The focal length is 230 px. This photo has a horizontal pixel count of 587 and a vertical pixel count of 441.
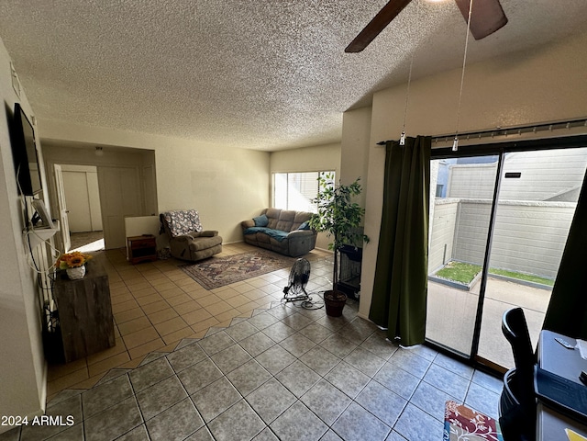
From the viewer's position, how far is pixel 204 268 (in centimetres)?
442

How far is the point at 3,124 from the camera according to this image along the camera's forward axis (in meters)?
1.46

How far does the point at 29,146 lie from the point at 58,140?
2838 millimetres

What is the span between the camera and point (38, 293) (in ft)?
6.68

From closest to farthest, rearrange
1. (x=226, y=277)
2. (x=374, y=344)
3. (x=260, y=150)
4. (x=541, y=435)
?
(x=541, y=435)
(x=374, y=344)
(x=226, y=277)
(x=260, y=150)

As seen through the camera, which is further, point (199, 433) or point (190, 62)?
point (190, 62)

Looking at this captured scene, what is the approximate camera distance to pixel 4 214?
1381mm

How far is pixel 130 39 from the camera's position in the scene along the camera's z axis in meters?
1.69

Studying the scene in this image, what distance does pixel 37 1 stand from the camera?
4.36 ft

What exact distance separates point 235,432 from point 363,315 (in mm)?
1855

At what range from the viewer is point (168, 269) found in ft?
14.4

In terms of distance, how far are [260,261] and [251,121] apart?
2.76 m

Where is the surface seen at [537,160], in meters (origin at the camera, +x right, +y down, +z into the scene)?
(1.90, -0.47, 1.78)

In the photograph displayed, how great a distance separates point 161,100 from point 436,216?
350 cm

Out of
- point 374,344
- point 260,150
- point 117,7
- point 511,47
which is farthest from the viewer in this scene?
point 260,150

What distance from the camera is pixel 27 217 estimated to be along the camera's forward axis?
186 cm

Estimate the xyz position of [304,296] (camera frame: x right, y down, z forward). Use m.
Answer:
(0.17, 1.10, 3.33)

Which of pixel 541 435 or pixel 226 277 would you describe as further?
pixel 226 277

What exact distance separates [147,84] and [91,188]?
23.8ft

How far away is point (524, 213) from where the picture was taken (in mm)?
1876

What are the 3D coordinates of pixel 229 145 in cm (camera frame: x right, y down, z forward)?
(-165, -194, 594)

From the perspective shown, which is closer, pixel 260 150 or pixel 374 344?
pixel 374 344

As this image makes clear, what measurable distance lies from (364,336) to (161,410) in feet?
6.27
